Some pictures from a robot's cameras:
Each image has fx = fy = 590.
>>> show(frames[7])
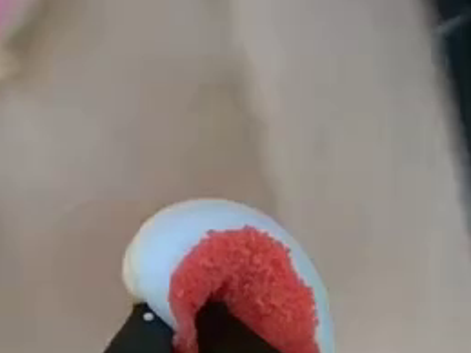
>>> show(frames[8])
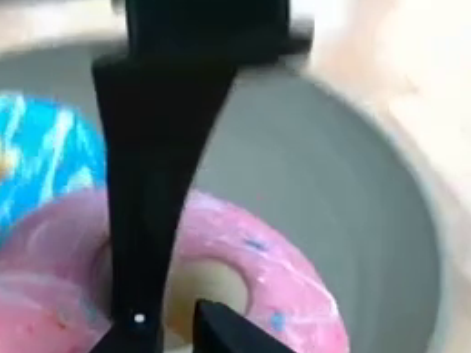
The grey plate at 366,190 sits 20.6 centimetres from the camera.
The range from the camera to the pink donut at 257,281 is 12.5 centimetres.
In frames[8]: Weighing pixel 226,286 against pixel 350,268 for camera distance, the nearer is pixel 226,286.
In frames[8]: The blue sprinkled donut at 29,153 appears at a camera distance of 18.6 centimetres.
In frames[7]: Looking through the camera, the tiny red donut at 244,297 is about 10.3 centimetres away.
